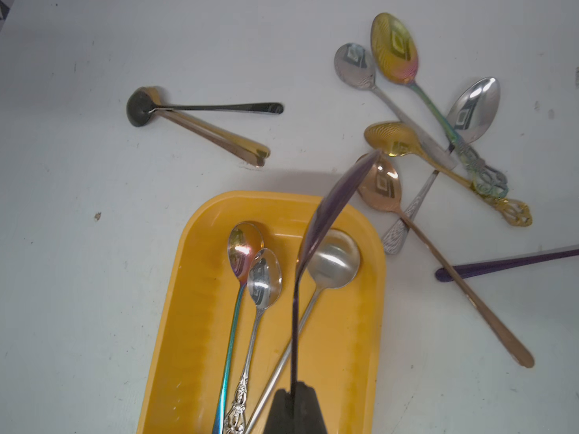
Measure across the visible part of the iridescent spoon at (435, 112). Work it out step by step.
True span: about 20.5 cm
Edge pixels: (374, 20), (492, 196)
Span in pixels = sqrt((492 - 374)^2 + (196 - 20)^2) = 212 px
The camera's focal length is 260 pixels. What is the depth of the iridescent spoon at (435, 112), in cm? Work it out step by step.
Distance from the camera = focal length * true span / span in pixels = 260 * 20.5 / 212 = 25.1 cm
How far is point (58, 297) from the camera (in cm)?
31.3
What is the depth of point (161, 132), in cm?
32.9
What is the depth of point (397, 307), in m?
0.237
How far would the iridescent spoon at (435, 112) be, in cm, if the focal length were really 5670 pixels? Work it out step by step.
Distance from the camera = focal length * true span / span in pixels = 5670 * 20.5 / 212 = 548.3 cm
